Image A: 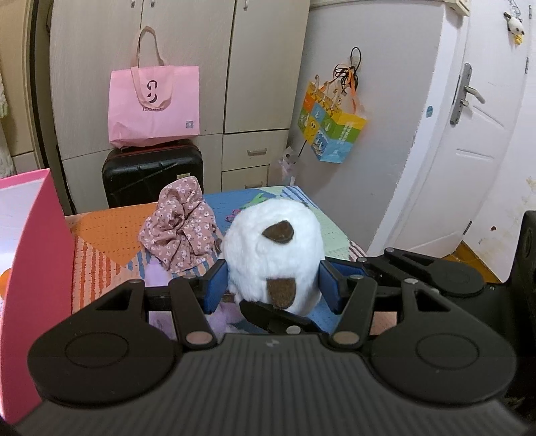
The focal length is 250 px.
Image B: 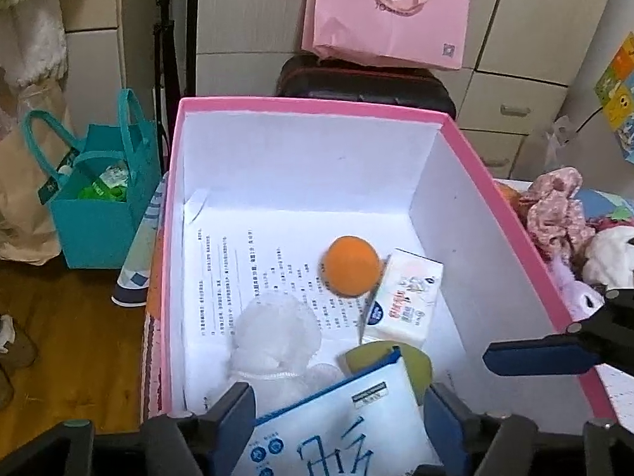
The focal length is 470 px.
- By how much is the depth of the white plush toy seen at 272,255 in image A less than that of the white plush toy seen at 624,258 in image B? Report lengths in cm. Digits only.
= 21.2
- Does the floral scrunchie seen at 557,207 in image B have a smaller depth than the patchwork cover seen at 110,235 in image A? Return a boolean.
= false
